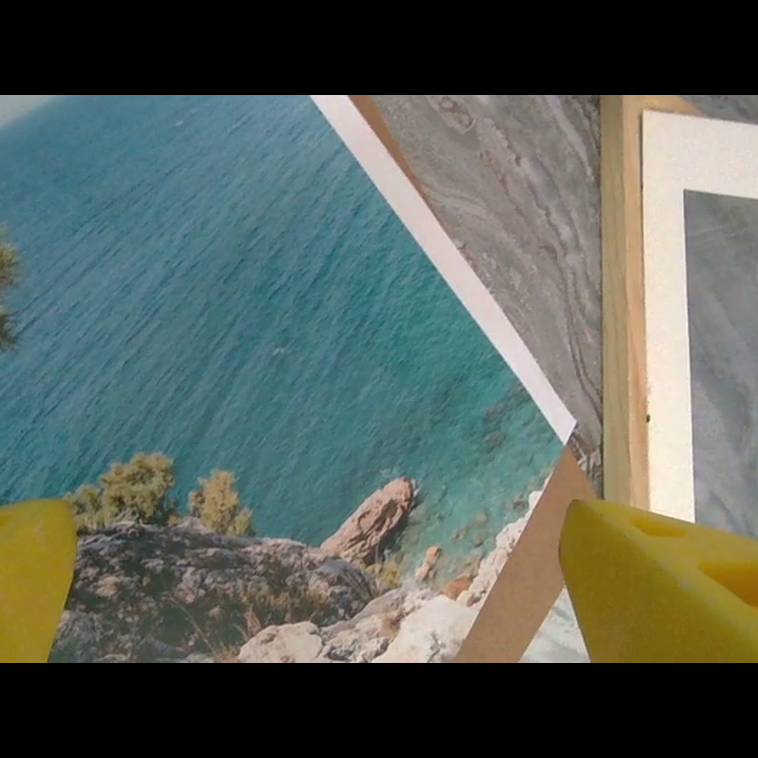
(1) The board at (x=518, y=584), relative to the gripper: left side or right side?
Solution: right
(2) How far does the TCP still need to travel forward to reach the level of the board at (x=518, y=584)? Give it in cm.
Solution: 10.1
